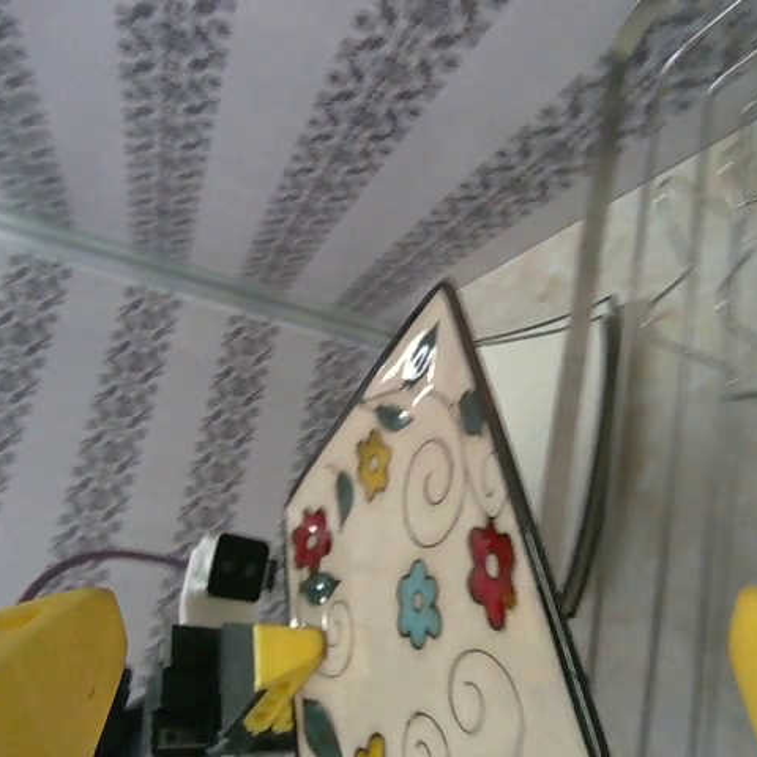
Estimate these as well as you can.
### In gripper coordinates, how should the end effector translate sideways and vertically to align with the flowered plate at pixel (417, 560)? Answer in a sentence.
To center the flowered plate at pixel (417, 560) on the tool axis, the gripper moves 0.003 metres to the left and 0.110 metres down.

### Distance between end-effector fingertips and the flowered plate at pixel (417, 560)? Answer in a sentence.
Measured at the fingertips, my distance to the flowered plate at pixel (417, 560) is 0.176 metres.

